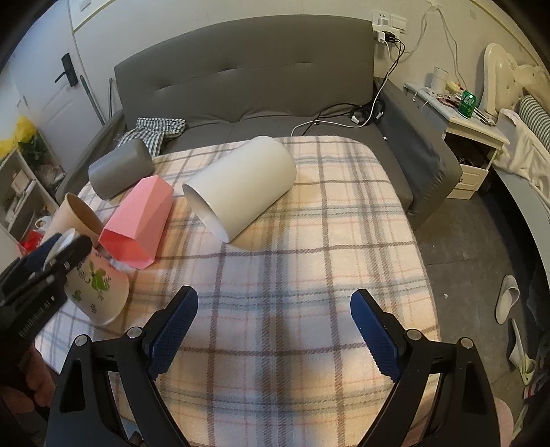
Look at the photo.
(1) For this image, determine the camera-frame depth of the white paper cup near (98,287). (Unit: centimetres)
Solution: approximately 13.5 centimetres
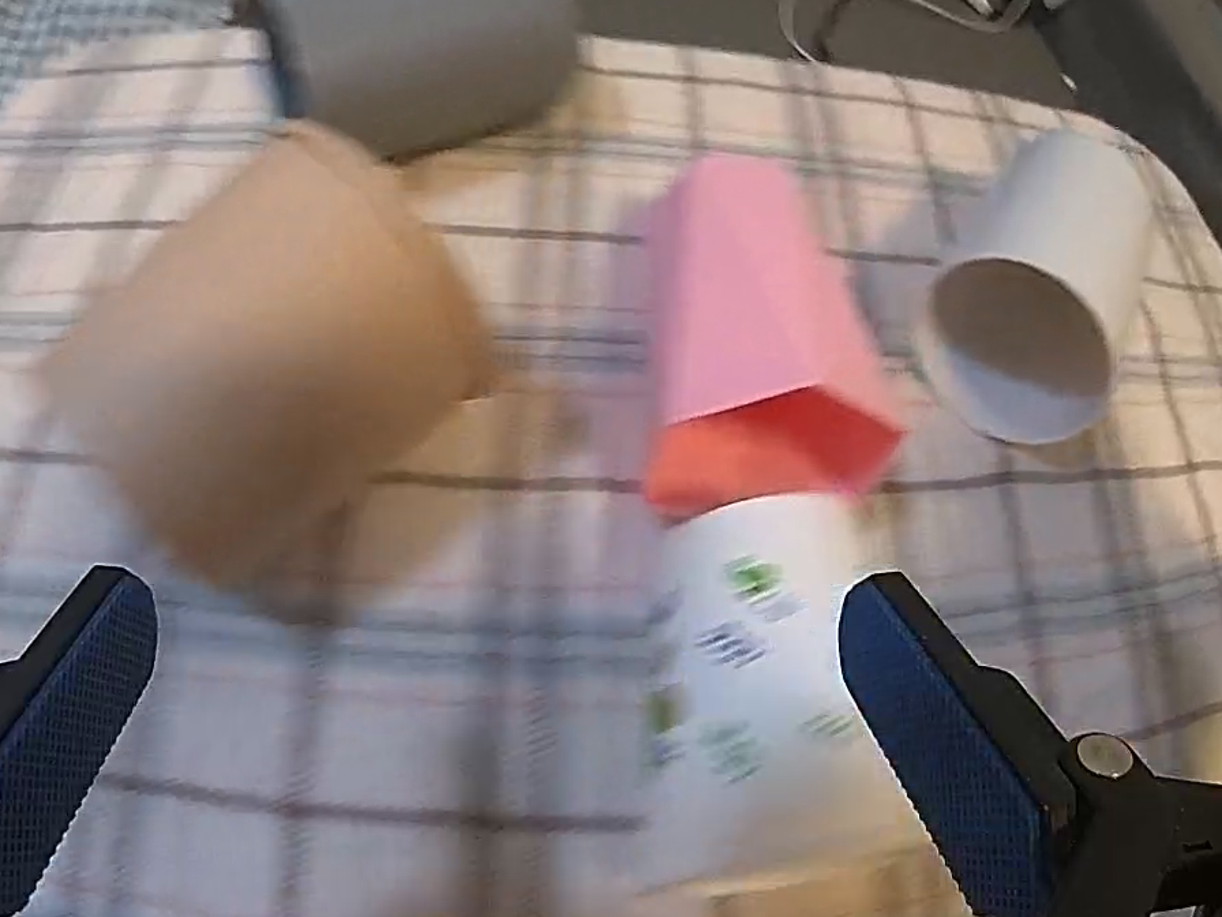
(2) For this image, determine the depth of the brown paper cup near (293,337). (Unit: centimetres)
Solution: approximately 16.7 centimetres
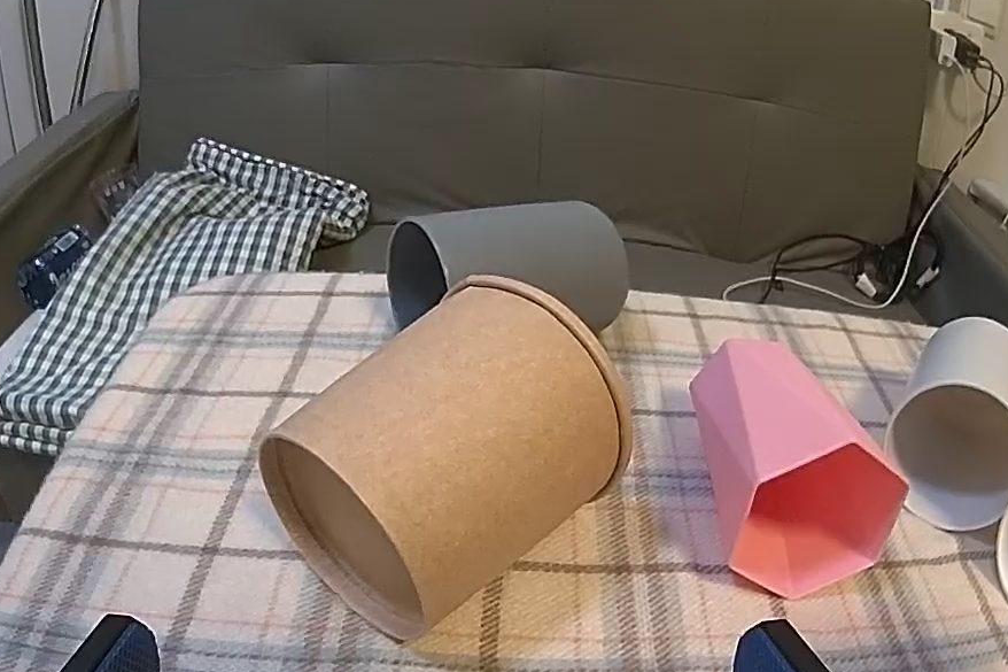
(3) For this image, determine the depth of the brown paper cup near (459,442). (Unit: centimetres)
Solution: approximately 18.3 centimetres
